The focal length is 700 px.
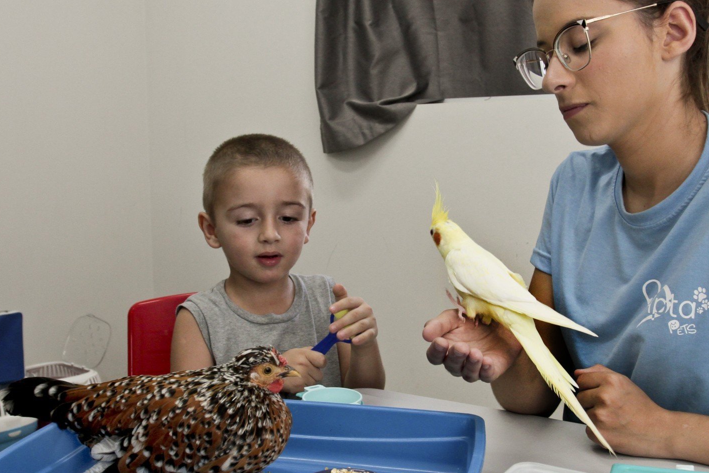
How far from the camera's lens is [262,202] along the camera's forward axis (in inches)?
63.1

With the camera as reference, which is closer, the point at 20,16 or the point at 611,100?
the point at 611,100

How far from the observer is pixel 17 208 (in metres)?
3.16

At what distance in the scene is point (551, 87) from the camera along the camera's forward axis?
1125 millimetres

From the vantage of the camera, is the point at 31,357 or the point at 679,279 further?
the point at 31,357

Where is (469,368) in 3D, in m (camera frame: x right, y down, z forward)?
(0.17, 0.19, 1.00)

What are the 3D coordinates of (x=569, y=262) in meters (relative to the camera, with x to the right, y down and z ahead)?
(0.40, 0.05, 1.28)

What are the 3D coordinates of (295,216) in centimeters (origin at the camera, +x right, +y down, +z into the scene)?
(-13, -4, 164)

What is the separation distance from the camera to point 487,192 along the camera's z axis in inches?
97.4

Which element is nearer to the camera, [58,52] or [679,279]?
[679,279]

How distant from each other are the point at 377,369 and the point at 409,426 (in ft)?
1.74

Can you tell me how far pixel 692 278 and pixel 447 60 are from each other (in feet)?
5.35

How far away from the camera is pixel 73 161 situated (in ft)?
11.0

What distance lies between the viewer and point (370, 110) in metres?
2.70

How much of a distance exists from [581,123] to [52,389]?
0.87 meters

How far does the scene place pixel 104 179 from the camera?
3.48m

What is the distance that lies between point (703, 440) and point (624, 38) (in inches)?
24.3

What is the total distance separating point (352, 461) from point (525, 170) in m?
1.58

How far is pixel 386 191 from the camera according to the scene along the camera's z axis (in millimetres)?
2777

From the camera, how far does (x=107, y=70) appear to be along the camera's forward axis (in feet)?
11.4

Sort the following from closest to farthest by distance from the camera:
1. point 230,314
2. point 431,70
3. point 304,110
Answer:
1. point 230,314
2. point 431,70
3. point 304,110

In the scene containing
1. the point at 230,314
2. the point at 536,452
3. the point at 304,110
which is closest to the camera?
the point at 536,452

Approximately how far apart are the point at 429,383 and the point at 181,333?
1397 millimetres
